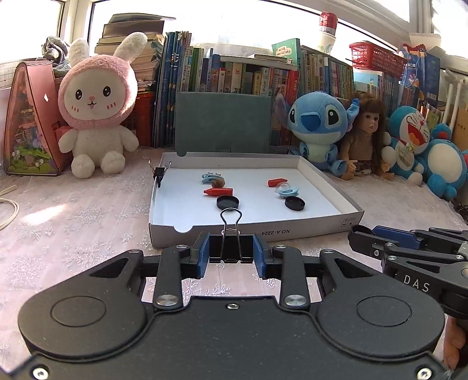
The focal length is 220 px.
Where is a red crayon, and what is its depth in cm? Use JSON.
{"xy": [213, 191], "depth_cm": 34.3}
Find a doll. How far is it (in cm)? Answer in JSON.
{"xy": [361, 145], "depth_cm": 50.5}
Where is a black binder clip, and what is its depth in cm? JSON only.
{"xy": [158, 172], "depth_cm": 32.9}
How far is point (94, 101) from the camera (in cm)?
31.1
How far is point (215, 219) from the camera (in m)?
0.29
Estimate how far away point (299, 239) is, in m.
0.28
